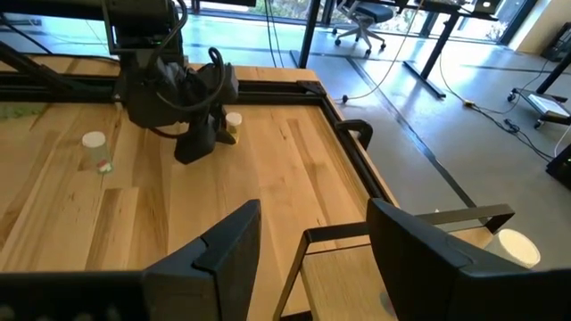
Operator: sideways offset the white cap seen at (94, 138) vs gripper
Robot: left 28.4 cm
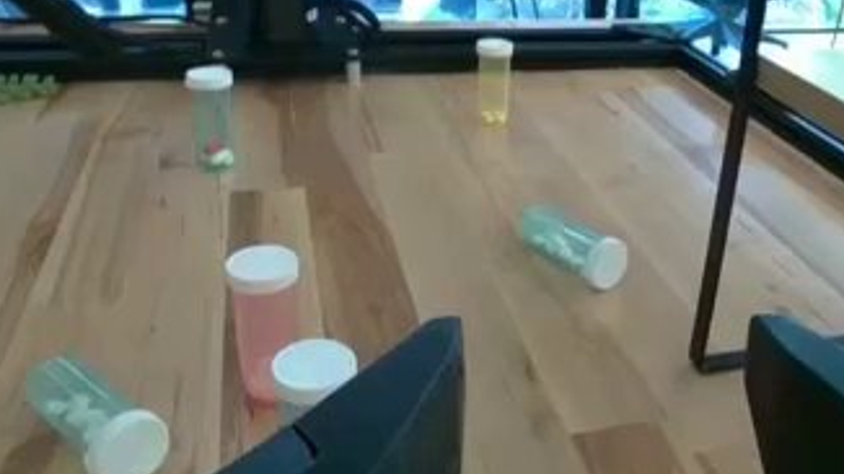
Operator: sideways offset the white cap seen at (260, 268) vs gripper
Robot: left 11.6 cm
